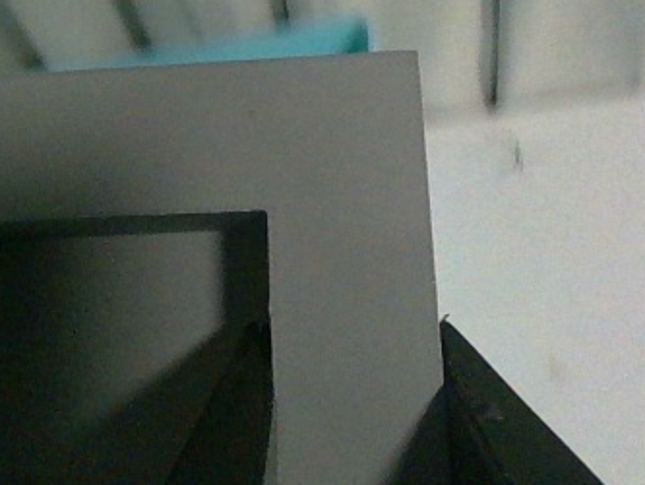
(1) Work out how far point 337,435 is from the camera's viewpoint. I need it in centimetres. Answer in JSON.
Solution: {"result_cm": 8.8}
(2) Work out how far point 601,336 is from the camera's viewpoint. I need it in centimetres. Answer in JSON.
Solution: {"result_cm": 37.6}
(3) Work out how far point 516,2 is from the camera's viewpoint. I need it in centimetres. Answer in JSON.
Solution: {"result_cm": 44.3}
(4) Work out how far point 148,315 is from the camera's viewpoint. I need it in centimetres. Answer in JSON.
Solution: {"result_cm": 10.8}
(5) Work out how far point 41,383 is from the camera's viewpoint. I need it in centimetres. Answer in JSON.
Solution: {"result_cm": 10.6}
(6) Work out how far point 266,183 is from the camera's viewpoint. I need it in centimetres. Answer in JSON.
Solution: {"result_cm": 9.4}
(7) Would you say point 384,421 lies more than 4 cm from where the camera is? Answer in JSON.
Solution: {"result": true}
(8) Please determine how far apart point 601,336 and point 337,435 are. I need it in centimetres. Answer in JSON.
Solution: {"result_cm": 31.6}
